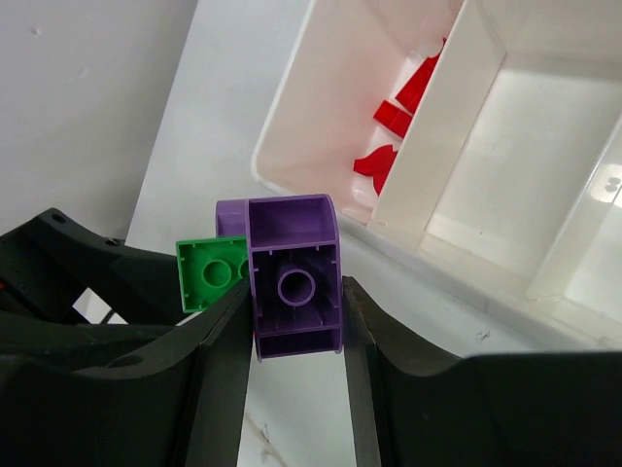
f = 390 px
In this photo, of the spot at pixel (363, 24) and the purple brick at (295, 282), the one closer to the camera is the purple brick at (295, 282).
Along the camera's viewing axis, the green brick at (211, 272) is 16.6 cm out.
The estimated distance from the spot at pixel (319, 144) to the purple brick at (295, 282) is 15.3 cm.
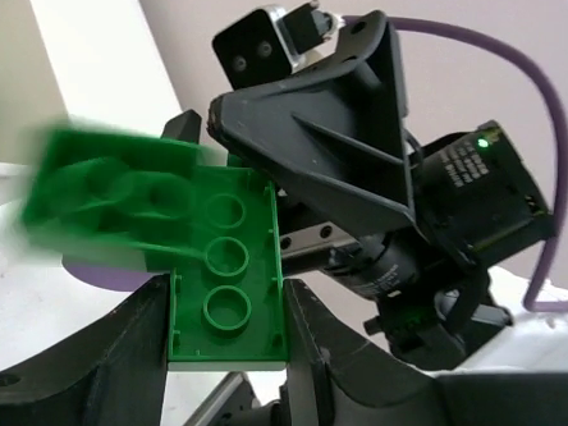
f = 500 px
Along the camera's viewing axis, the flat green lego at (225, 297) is 13.6 cm out.
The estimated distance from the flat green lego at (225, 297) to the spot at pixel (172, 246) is 2.0 cm.
